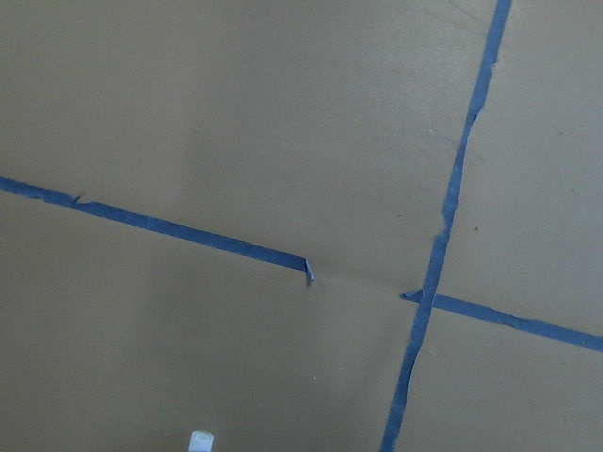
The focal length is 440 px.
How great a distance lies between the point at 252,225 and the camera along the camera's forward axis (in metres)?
0.321

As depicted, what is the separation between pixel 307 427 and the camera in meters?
0.311

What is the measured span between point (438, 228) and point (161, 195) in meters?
0.205

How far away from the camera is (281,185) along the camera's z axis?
1.056 feet

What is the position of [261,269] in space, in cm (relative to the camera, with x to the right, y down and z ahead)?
(-3.0, 3.3, 31.9)

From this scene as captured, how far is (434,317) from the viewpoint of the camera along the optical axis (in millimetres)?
312

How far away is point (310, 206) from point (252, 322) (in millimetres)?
94

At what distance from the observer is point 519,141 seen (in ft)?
1.037

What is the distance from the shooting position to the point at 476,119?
0.318 m

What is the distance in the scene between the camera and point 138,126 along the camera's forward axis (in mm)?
329

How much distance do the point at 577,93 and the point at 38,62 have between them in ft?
1.332

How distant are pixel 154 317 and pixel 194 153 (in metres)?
0.126

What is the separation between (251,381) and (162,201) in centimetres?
14.8

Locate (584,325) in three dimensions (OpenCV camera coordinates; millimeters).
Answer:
(199, 71, 307)

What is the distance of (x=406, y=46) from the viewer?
12.74 inches

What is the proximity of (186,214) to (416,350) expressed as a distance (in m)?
0.195

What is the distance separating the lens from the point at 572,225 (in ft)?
1.021

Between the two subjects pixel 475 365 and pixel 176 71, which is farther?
pixel 176 71

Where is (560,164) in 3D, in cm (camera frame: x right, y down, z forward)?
(18.6, -4.4, 31.4)
